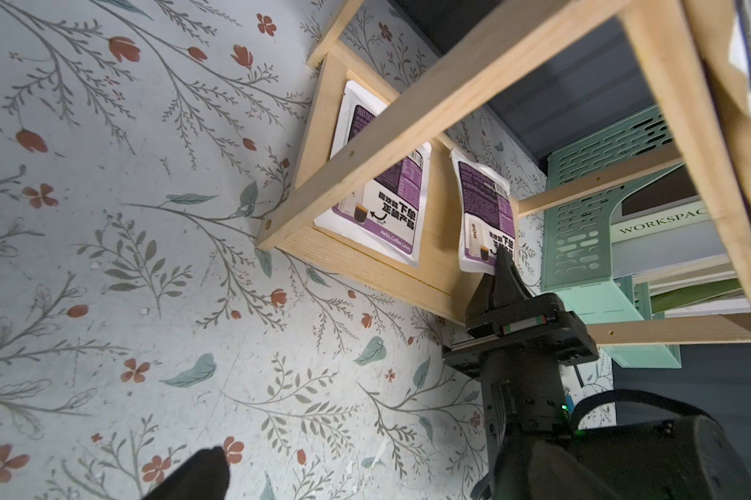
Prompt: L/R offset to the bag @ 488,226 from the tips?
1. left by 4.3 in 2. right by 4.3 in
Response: 2

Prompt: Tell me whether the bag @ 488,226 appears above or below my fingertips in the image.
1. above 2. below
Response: 1

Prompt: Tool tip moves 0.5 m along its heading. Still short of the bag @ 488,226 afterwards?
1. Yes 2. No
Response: 2

